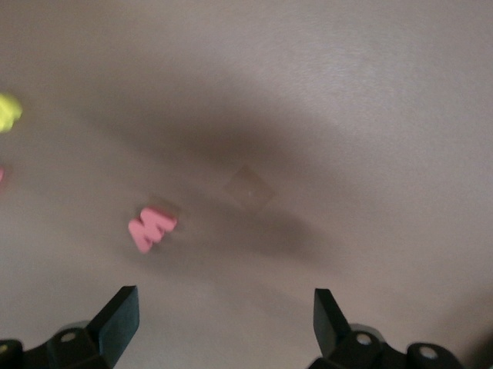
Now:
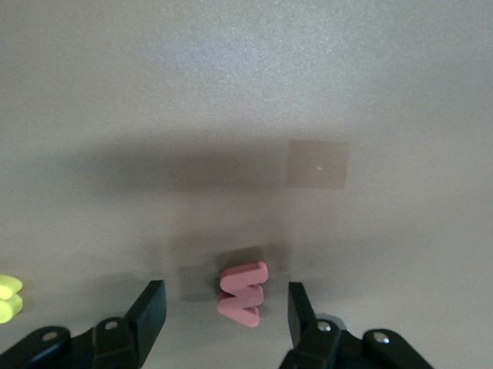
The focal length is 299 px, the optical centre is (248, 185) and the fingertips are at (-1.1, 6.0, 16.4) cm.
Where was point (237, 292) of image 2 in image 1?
[147, 224]
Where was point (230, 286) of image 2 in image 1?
[145, 217]
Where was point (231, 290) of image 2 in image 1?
[144, 220]
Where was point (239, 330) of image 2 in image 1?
[131, 248]
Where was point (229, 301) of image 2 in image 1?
[139, 226]
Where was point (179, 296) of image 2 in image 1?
[115, 201]
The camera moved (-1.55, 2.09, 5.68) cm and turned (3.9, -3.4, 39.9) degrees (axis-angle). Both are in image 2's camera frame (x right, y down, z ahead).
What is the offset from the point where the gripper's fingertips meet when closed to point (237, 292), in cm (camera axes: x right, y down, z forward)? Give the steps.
In image 1: (147, 224)
Lens distortion: small
Without the rotation = (147, 224) rotated by (-3.9, 3.4, -39.9) degrees = (219, 293)
Shift in x = 219 - 237 = -18 px
Pixels from centre = 219 - 248 = -29 px
Depth = (focal length × move right - pixels from centre × move ahead) / shift = (299 × (-1.55) - (-29) × 5.68) / (-18) = (-463.45 - (-164.72)) / (-18) = -298.73 / (-18) = 16.6 cm
Right of the camera = (x - centre x) × depth / focal length = (237 - 248) × 16.6 / 299 = -0.6 cm
Down from the camera = (y - centre y) × depth / focal length = (292 - 185) × 16.6 / 299 = 5.9 cm
From the fingertips = (right, down, depth) - fingertips = (-0.6, 5.9, 16.6) - (-1.1, 6.0, 16.4) = (0.5, -0.1, 0.2) cm
Would the fingertips close on that exact spot? yes
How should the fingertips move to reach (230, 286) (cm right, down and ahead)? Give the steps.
In image 1: (145, 217)
Lens distortion: small, but the shift is too small to rely on once the turn is undone
Depth by eye ≈ 15.6 cm
Right of the camera = (x - centre x) × depth / focal length = (230 - 248) × 15.6 / 299 = -0.9 cm
Down from the camera = (y - centre y) × depth / focal length = (286 - 185) × 15.6 / 299 = 5.3 cm
From the fingertips = (right, down, depth) - fingertips = (-0.9, 5.3, 15.6) - (-1.1, 6.0, 16.4) = (0.2, -0.7, -0.8) cm
Would the fingertips close on that exact spot? yes
